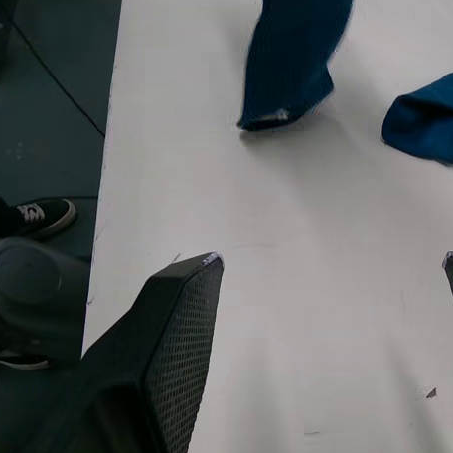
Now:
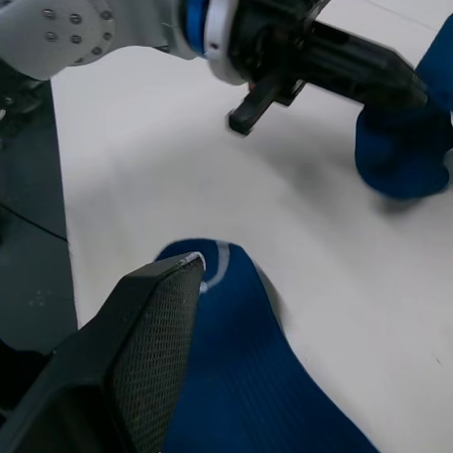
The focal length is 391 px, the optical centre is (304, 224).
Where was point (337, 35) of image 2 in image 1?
moved
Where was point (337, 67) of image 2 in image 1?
moved
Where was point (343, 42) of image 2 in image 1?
moved
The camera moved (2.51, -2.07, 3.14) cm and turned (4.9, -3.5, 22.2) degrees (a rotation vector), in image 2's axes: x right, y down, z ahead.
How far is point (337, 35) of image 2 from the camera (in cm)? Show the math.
In image 1: it moved, so can't triangulate
Depth by eye ≈ 21.5 cm
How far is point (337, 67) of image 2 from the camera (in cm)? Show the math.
In image 1: it moved, so can't triangulate
Depth by eye ≈ 21.1 cm
